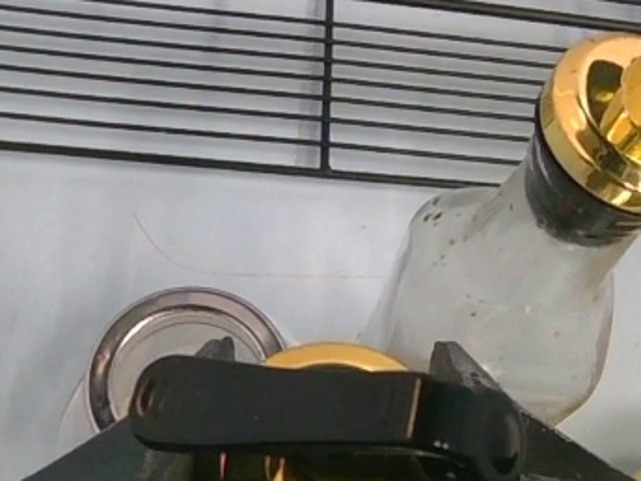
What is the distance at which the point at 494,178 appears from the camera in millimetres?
440

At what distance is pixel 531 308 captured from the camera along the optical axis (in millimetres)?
173

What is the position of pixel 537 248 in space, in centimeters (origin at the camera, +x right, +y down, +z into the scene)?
(4.4, 0.2, 16.0)

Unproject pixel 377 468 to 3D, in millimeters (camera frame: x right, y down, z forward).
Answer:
(7, 29, 102)

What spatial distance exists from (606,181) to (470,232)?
5.4 centimetres

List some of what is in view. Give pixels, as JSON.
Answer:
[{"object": "taller clear bottle", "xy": [511, 282]}]

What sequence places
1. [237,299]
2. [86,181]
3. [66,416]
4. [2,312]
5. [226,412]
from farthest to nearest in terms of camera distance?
[86,181] → [2,312] → [66,416] → [237,299] → [226,412]

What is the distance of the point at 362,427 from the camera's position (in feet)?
0.290

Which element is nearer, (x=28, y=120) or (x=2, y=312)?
(x=2, y=312)

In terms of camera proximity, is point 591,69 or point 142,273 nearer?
point 591,69

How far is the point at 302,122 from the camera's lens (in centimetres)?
44.2

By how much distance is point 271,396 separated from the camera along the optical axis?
0.095m

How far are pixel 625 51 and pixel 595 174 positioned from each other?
0.024 m

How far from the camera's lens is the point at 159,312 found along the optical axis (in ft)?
0.900

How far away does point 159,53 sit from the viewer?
0.453 meters

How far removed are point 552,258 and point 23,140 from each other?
0.331m

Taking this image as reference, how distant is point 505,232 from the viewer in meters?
0.168
